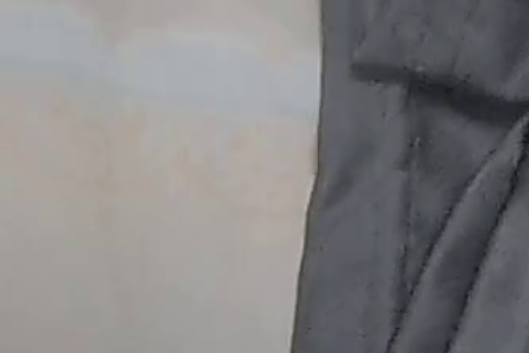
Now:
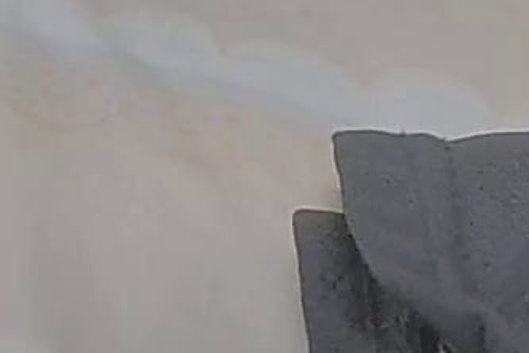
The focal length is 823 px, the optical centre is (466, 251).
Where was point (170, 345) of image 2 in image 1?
out of view
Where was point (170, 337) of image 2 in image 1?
out of view
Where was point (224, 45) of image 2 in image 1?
out of view
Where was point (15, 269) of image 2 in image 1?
out of view
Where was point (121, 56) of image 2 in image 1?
out of view
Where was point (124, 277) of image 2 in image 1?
out of view
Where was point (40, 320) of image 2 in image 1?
out of view
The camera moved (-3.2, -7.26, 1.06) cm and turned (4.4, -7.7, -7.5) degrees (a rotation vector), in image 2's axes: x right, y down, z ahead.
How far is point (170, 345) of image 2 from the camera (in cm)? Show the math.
Match in image 1: out of view, so can't triangulate
Estimated depth ~ 13.1 cm
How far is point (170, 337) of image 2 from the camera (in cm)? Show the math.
Match in image 1: out of view, so can't triangulate
Estimated depth ~ 13.2 cm
